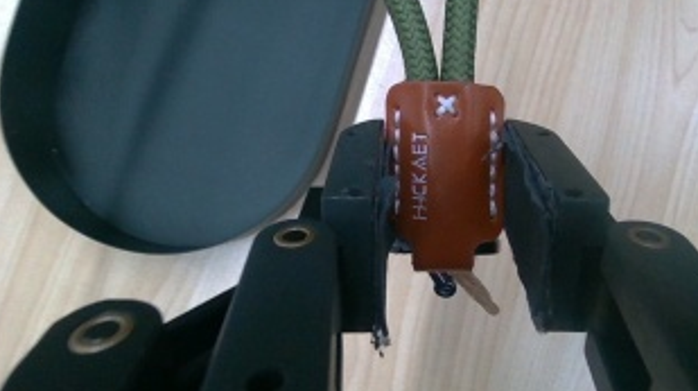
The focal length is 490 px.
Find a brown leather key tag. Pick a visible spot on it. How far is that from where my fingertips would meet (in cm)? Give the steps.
Where the fingertips would meet: at (435, 148), depth ≈ 10.8 cm
Brown leather key tag: at (443, 116), depth ≈ 9.5 cm
Forward = object depth - fingertip depth = 9.5 - 10.8 = -1.3 cm
Right of the fingertips ≈ 0.1 cm
Down from the fingertips ≈ -0.6 cm
Straight-line distance = √(forward² + right² + down²) = √((-1.3)² + 0.1² + (-0.6)²) = 1.4 cm
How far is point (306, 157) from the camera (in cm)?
25.2
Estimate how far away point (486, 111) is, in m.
0.097
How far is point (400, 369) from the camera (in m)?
0.246
